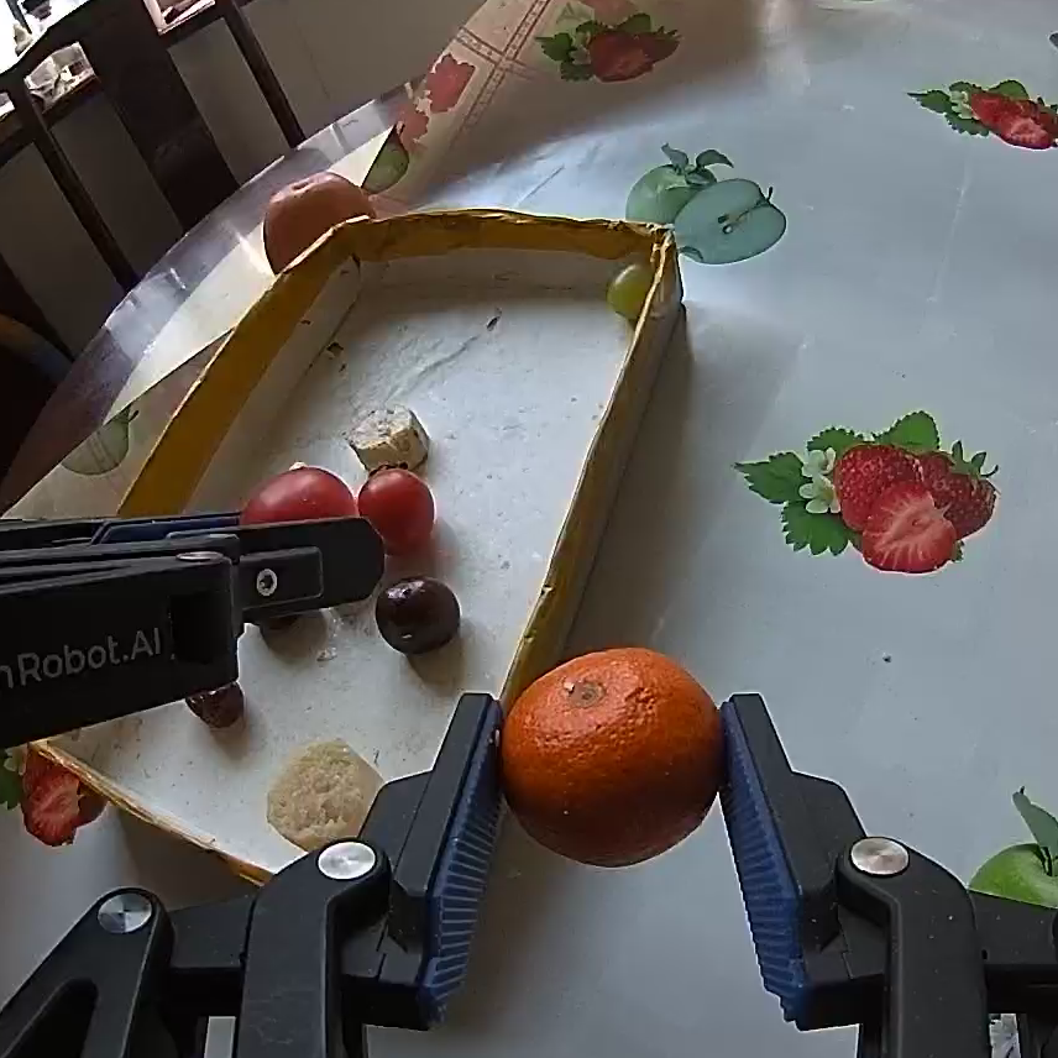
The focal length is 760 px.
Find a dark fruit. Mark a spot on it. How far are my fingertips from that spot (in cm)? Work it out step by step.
Where the fingertips would meet: at (612, 728), depth ≈ 12.9 cm
Dark fruit: at (417, 614), depth ≈ 24.2 cm
Forward = object depth - fingertip depth = 24.2 - 12.9 = 11.3 cm
Right of the fingertips ≈ -6.3 cm
Down from the fingertips ≈ -0.5 cm
Distance = √(forward² + right² + down²) = √(11.3² + (-6.3)² + (-0.5)²) = 12.9 cm
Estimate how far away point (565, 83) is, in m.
0.444
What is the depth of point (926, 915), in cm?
6.4
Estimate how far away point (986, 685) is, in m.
0.211
